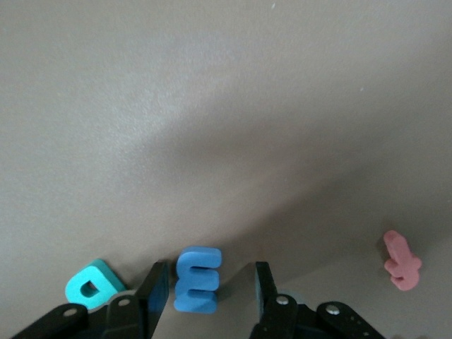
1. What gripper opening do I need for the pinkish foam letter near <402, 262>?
1.7 centimeters, roughly.
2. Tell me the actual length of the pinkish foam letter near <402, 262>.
3.1 centimeters or so.
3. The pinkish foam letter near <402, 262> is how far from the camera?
Maybe 15.1 centimeters.
